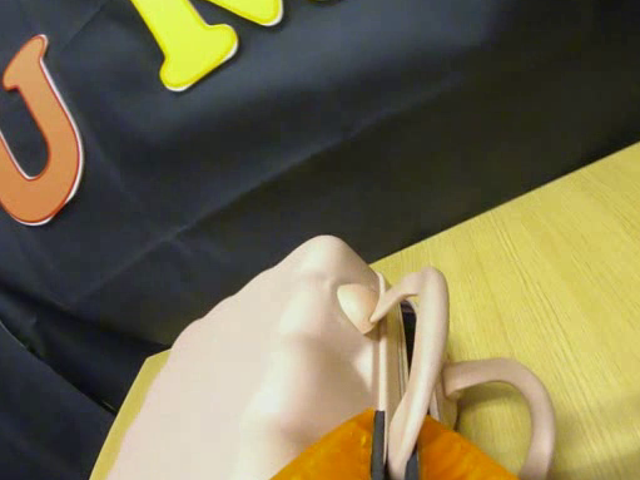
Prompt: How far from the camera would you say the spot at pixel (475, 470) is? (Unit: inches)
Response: about 3.4in

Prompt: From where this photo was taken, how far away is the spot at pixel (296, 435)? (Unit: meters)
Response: about 0.127m

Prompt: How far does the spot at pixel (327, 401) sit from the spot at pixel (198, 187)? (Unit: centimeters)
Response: about 39.0cm

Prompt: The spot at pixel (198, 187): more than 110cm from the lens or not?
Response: no

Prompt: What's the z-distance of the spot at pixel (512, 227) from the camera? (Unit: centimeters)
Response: about 40.6cm

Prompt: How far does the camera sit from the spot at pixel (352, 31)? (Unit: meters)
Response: about 0.343m

